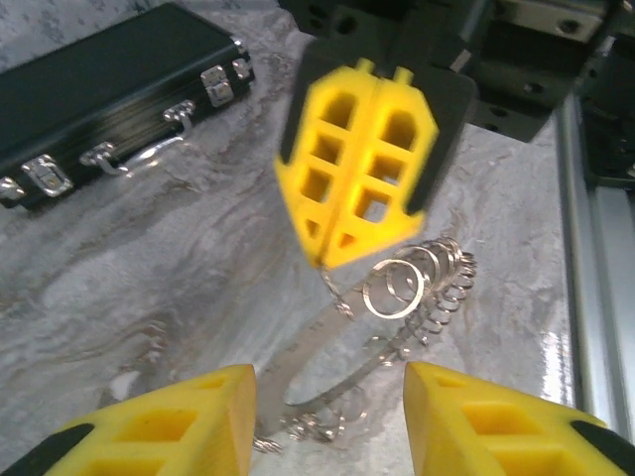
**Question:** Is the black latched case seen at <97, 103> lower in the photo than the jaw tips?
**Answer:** No.

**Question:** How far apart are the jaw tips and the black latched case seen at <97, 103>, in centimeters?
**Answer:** Looks like 40.8 cm.

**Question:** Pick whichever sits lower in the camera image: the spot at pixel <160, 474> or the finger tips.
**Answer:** In the camera image, the spot at pixel <160, 474> appears lower than the finger tips.

